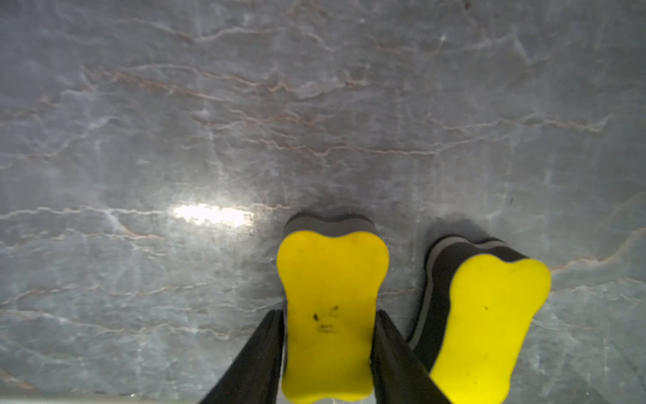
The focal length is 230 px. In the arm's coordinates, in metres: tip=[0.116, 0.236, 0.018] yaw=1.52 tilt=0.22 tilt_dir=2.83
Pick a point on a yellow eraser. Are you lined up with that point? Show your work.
Yellow eraser: at (332, 279)
Where the gripper would land: (325, 326)
Offset right in the picture ≈ 0.003 m
Offset up in the picture ≈ 0.027 m
Picture right, in the arm's axes = (cos(yaw), sin(yaw)) = (cos(1.52), sin(1.52)) = (0.051, 0.999)
Picture up, in the arm's axes = (-sin(yaw), cos(yaw)) = (-0.999, 0.051)
Move = offset right × picture right + offset up × picture up = 0.003 × (0.051, 0.999) + 0.027 × (-0.999, 0.051) = (-0.027, 0.004) m
New position = tip + move = (0.116, 0.236) + (-0.027, 0.004) = (0.089, 0.240) m
Length of the move = √((-0.027)² + 0.004²) = 0.027 m
Lined up (within 0.02 m)? 0.027 ≥ 0.02, so no
